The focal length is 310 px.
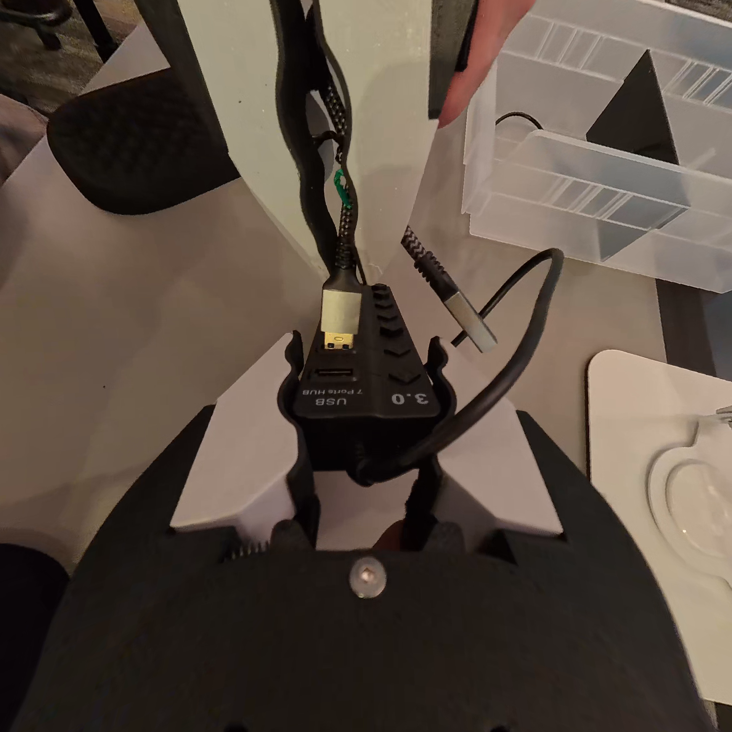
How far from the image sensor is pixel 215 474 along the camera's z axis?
7.0 centimetres

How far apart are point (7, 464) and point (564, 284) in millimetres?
435

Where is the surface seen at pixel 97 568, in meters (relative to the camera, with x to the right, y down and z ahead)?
(-0.047, 0.035, 0.054)

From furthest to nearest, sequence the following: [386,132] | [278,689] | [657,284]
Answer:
[657,284] → [386,132] → [278,689]

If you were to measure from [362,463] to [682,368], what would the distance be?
1.111 ft

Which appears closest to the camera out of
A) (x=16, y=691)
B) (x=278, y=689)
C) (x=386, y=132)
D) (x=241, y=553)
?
(x=278, y=689)

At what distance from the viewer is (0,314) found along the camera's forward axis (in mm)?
213

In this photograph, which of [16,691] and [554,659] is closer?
[554,659]

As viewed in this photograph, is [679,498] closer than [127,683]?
No

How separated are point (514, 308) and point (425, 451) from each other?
0.239m

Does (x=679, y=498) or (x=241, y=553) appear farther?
(x=679, y=498)

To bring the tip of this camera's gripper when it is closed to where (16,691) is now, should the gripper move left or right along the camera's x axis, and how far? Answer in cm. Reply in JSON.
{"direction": "left", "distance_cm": 16.5}

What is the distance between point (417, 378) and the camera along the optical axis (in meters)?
0.105

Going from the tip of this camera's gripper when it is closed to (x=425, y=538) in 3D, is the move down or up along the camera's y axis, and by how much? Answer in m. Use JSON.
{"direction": "down", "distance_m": 0.122}

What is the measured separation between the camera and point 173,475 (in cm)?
7.0

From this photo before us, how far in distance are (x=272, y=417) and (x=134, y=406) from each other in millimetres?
176

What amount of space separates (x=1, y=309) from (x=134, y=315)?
0.278ft

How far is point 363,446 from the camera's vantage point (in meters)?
0.091

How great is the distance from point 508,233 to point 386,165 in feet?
0.773

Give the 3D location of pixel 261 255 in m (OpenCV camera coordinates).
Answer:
(-0.087, -0.092, 0.255)

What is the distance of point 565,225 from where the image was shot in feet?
0.849

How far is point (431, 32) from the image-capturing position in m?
0.072

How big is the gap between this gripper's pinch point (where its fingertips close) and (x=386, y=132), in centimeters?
8.4

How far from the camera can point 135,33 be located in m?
0.319

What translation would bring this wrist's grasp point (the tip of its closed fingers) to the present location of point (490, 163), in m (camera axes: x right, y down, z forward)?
(0.101, -0.150, 0.097)

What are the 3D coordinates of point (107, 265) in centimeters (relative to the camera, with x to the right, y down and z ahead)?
(-19.8, -7.7, 23.5)

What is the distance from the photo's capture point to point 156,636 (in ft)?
0.141
